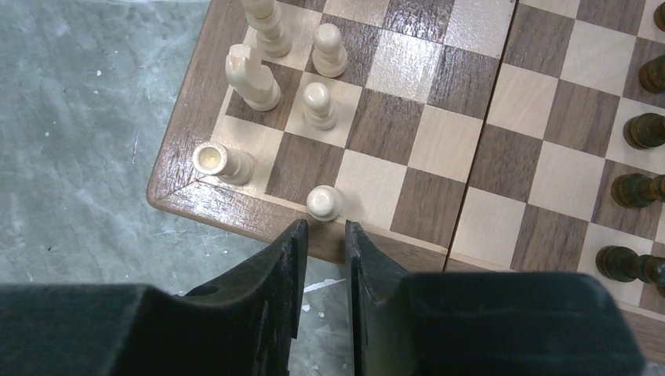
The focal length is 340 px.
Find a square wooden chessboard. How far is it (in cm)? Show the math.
Position in the image: (472, 154)
Opposite edges: (150, 180), (612, 180)
Size in pixels = 612 − 150 = 462 px
True size ≈ 21.5 cm
Depth = focal length × true size / size in pixels = 340 × 21.5 / 462 = 15.8 cm
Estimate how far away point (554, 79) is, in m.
0.159
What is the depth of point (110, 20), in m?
0.193
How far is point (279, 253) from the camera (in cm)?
10.1
